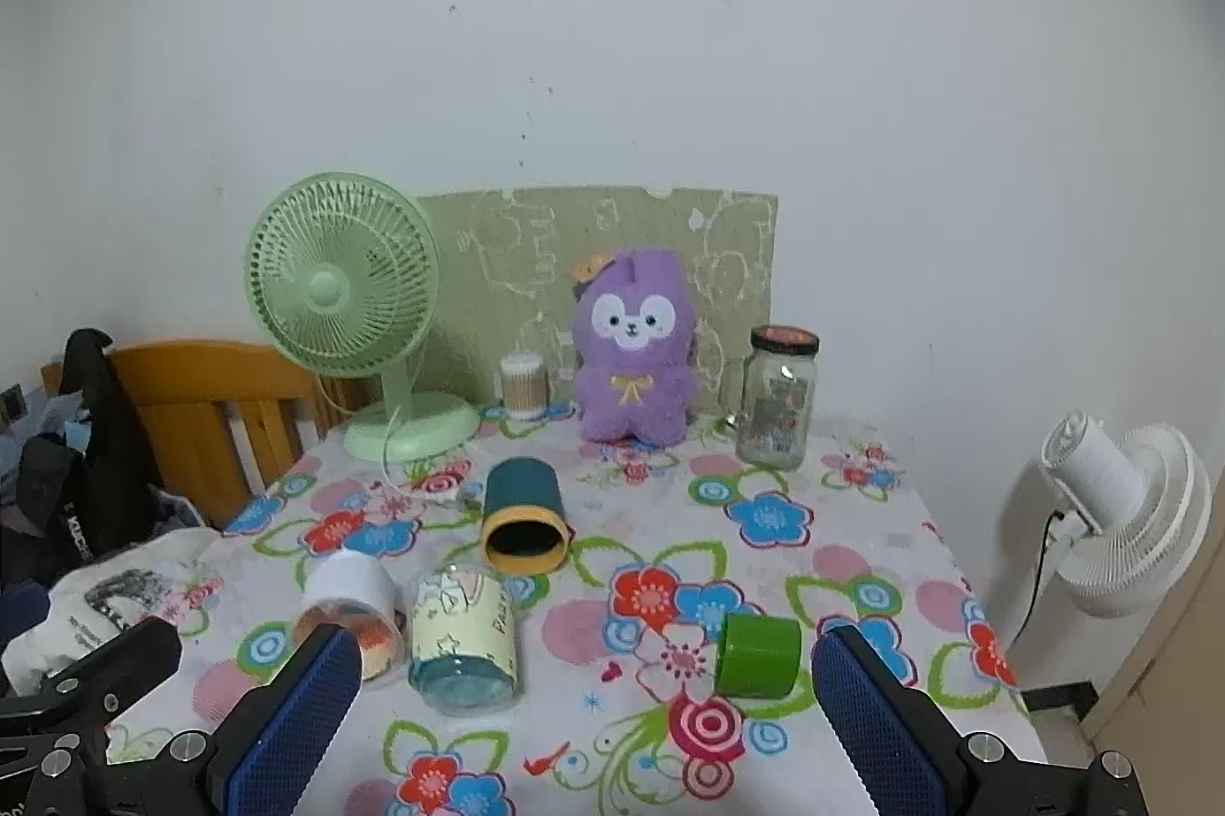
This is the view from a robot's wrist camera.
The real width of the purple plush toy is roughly twelve centimetres.
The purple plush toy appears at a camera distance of fifty-eight centimetres.
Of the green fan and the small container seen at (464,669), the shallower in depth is the small container.
